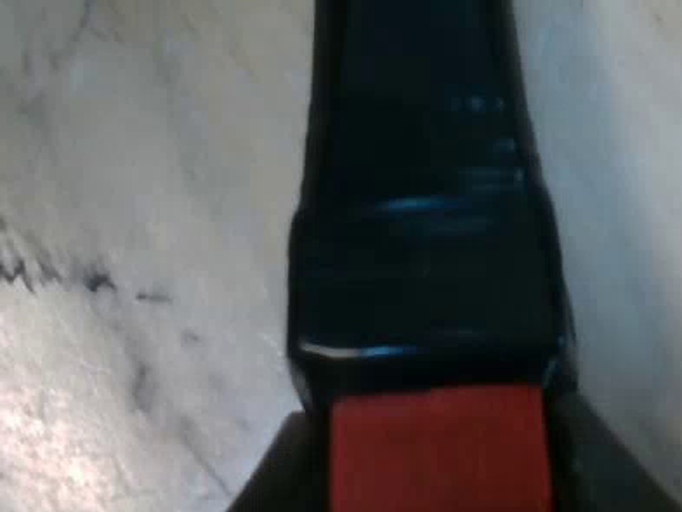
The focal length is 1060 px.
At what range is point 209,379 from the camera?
0.147 m

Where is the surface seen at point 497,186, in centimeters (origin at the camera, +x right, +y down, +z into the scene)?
(1.4, -0.6, 9.7)

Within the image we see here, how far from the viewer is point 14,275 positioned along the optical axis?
0.500 feet

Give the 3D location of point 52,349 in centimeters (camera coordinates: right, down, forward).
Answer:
(-3.9, 1.3, 15.0)

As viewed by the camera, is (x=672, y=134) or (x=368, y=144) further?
(x=672, y=134)

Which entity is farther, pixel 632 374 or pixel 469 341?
pixel 632 374

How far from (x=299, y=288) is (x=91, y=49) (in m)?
0.078

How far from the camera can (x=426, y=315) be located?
0.093m

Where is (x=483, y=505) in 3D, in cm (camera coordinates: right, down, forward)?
(1.2, 2.1, 8.8)

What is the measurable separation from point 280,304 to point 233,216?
1.4 centimetres

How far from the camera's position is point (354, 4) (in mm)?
108

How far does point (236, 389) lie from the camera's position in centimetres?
14.6

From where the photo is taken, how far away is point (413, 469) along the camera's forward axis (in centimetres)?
9.0

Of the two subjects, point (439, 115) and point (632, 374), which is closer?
point (439, 115)

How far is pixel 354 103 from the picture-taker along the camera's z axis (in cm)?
10.3

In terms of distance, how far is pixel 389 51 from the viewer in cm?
10.5

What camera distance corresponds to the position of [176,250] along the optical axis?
15.1 cm

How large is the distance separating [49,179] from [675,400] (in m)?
0.092

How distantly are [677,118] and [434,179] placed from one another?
0.208ft

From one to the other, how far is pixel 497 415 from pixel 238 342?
6.2 cm

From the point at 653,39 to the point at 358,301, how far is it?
79mm
